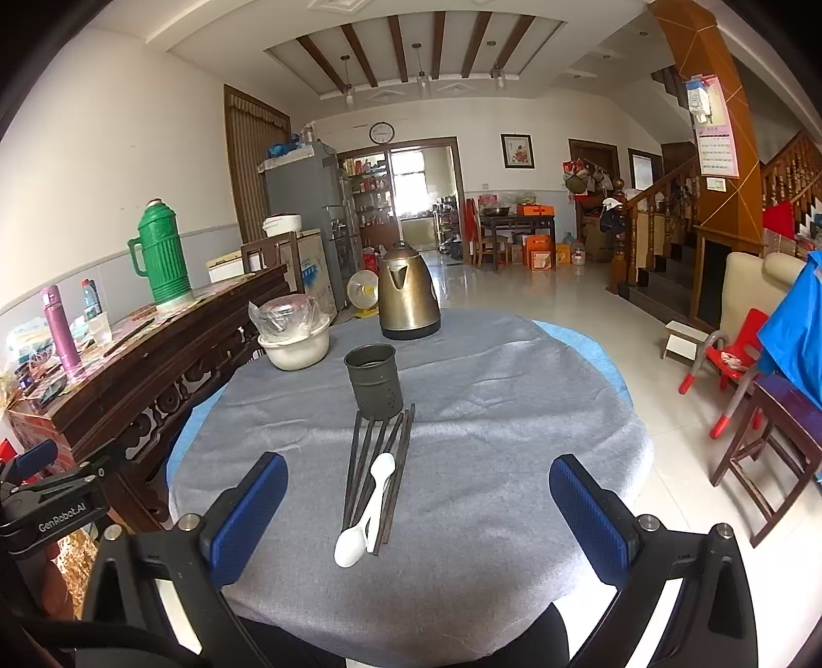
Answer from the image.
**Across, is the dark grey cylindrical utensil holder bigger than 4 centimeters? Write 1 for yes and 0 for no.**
1

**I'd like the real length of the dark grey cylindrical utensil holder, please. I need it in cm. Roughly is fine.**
around 12 centimeters

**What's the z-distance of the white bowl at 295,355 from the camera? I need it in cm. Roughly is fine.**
around 67 centimeters

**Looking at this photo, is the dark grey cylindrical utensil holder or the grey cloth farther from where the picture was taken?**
the dark grey cylindrical utensil holder

